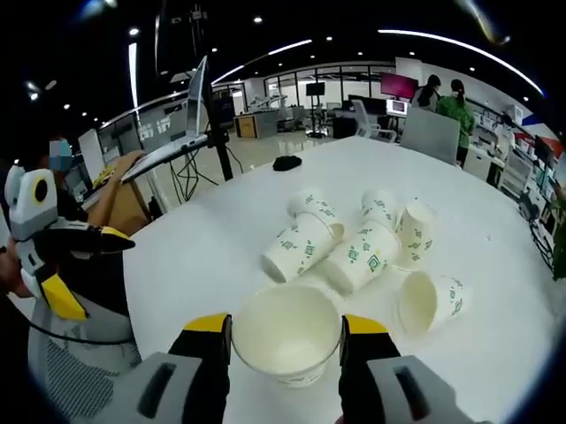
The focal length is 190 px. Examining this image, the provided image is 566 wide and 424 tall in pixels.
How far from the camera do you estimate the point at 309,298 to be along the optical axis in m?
0.104

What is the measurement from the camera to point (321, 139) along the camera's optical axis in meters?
3.782

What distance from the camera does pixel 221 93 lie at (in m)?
4.794

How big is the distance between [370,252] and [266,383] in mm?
187

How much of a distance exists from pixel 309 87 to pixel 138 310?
4.290 meters

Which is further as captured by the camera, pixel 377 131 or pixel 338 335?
pixel 377 131

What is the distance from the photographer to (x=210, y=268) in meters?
0.273

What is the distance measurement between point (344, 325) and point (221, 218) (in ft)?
1.132

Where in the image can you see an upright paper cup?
(286, 343)

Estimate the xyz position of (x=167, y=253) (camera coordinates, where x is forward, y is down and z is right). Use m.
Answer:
(0.308, 0.056, -0.229)

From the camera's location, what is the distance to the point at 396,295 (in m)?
0.202

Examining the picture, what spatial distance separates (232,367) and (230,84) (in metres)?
6.980

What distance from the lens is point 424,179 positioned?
0.468 metres

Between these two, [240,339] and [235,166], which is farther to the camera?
[235,166]

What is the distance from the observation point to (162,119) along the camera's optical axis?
13.946ft

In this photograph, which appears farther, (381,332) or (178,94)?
(178,94)

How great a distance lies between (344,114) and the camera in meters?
3.310

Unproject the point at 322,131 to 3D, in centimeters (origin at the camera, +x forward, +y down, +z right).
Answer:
(417.1, -236.9, 94.4)
